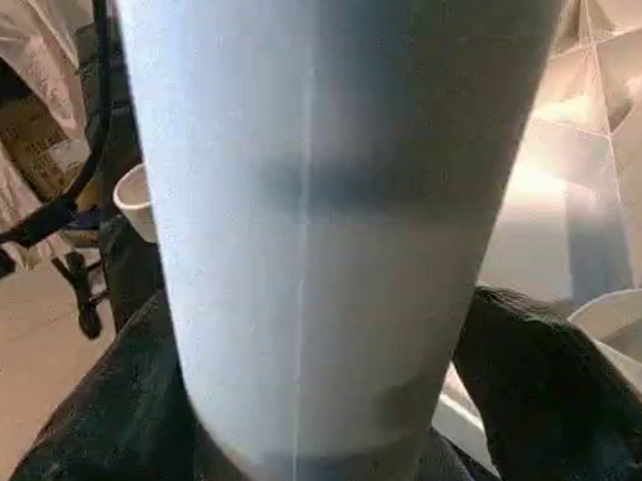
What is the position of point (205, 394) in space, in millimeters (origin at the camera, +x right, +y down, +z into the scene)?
(-16, 21, 68)

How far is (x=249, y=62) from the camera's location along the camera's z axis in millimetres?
44

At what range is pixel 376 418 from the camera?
0.068m

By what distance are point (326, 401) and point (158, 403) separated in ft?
0.074

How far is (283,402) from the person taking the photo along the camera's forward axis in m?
0.063

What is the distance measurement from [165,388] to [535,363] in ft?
0.178

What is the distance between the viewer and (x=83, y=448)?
59 millimetres

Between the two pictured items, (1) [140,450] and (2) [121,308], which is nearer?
(1) [140,450]

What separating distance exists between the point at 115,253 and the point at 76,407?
260 mm

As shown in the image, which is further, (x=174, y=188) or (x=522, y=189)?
(x=522, y=189)

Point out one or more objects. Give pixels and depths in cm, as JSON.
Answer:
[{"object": "round leg socket", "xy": [633, 319], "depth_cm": 18.2}]

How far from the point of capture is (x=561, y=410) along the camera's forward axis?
70 mm

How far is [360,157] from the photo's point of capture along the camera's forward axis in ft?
0.155

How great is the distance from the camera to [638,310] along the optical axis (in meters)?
0.183

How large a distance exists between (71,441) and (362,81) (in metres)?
0.053

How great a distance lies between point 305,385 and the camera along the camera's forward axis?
6.2cm

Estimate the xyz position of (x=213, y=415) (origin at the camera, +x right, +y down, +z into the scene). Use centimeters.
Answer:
(-1.5, 2.5, 6.9)

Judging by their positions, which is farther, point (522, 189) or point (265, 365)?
point (522, 189)
